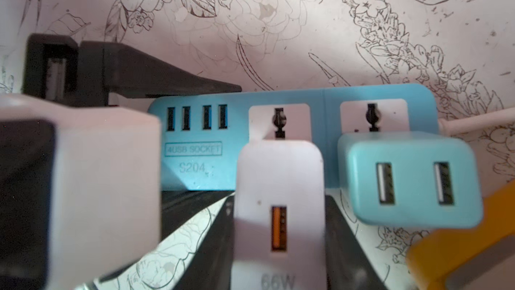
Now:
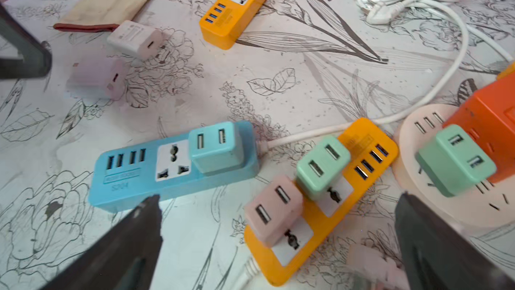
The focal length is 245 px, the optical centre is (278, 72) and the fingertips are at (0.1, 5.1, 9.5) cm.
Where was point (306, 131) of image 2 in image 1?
out of view
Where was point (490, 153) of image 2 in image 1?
out of view
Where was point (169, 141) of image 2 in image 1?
[267, 98]
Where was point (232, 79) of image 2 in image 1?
out of view
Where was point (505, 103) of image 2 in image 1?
out of view
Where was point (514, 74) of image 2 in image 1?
out of view
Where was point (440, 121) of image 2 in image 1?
out of view
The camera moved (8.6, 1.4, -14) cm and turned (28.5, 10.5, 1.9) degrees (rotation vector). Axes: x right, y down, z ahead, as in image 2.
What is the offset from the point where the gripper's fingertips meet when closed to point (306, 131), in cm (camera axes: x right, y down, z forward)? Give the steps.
In image 1: out of view, so can't triangulate
Estimated depth ≈ 28.1 cm
Right of the camera ≈ 3.2 cm
Down from the camera ≈ 6.4 cm
Offset = (right, down, depth) − fingertips = (3.2, 6.4, 28.1) − (0.1, 5.1, 9.5) = (3.1, 1.3, 18.6) cm
Is that point where the fingertips would close? no
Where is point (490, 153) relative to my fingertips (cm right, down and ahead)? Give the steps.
In image 1: out of view, so can't triangulate
Estimated depth ≈ 20.6 cm
Right of the camera ≈ 17.9 cm
Down from the camera ≈ 6.4 cm
Offset = (right, down, depth) − fingertips = (17.9, 6.4, 20.6) − (0.1, 5.1, 9.5) = (17.8, 1.3, 11.1) cm
Is that point where the fingertips would close? no
